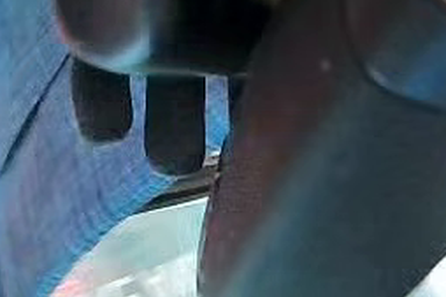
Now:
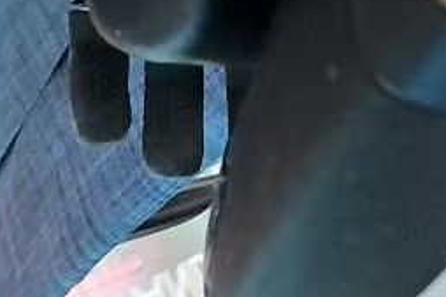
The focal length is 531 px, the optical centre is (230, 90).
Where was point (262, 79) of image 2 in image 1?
on the gripper
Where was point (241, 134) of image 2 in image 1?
on the gripper
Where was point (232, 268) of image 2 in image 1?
on the gripper
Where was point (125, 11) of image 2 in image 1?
on the gripper
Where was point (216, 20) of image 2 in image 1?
on the gripper
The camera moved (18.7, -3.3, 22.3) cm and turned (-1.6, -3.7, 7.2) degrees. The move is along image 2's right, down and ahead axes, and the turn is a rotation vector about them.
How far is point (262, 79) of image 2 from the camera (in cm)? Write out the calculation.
Same point in image 1: it moves with the camera, so can't triangulate
Estimated depth ≈ 6.2 cm
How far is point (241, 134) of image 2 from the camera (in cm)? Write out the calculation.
Same point in image 1: it moves with the camera, so can't triangulate
Estimated depth ≈ 6.6 cm
